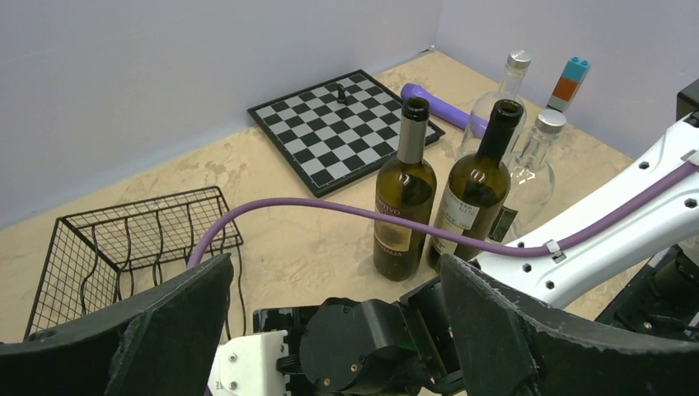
[request] Could you estimate how far the spot at [168, 248] is from the camera (mm)? Number only.
[reply] 586
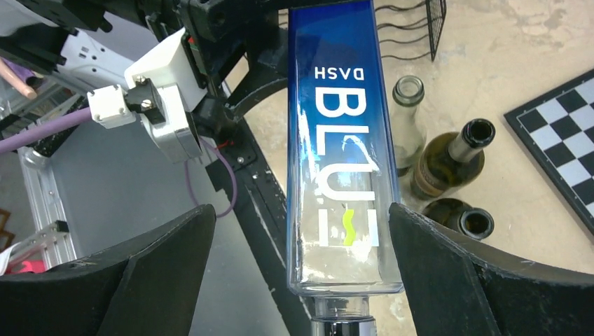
[request] Could you estimate how far the spot at [65, 203] is from the camera (mm)? Number only.
[reply] 749
